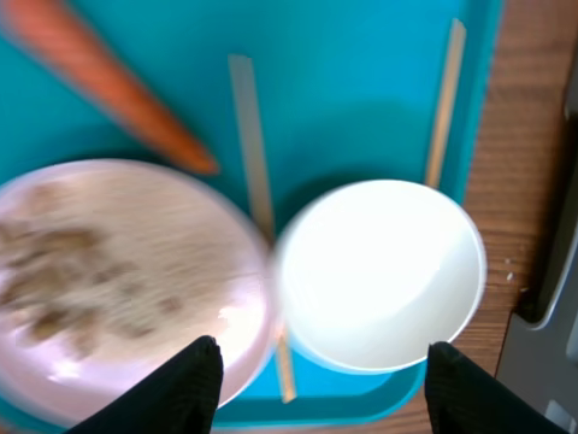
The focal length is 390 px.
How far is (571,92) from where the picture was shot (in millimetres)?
234

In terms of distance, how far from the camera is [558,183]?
0.257m

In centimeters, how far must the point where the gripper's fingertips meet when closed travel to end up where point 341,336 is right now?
16.2

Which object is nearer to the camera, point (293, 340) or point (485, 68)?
point (485, 68)

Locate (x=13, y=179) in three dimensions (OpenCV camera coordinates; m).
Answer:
(-0.157, -0.022, 0.238)

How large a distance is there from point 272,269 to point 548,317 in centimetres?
19.1

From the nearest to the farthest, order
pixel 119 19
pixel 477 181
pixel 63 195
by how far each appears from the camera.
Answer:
pixel 119 19, pixel 63 195, pixel 477 181

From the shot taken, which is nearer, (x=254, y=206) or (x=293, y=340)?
(x=254, y=206)

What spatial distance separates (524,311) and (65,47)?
338mm

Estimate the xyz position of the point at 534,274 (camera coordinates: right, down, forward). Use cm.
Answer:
(18.6, 4.4, 28.0)

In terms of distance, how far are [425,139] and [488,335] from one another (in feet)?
0.558

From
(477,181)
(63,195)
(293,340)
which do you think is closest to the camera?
(63,195)

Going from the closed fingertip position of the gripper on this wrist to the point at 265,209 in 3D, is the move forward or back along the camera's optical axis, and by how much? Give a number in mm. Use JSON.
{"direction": "forward", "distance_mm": 156}

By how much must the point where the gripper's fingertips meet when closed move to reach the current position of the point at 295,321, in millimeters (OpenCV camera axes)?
(-4, 28, 137)

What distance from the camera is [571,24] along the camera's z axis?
0.225 m

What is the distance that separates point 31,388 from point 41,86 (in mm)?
188

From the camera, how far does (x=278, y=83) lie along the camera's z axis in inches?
8.92

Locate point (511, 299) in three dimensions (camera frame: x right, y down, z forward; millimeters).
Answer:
(172, 64, 286)

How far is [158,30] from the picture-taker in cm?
21.6

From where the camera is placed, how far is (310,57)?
0.222m

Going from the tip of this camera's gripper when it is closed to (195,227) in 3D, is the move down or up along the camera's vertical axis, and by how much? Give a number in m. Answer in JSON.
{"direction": "up", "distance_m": 0.028}

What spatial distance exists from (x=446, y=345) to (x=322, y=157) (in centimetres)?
16.9

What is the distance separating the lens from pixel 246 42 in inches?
8.62

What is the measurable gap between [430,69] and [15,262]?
0.269 meters

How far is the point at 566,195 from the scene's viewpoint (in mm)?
260

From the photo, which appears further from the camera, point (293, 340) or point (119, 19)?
point (293, 340)

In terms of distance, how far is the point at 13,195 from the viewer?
0.228m
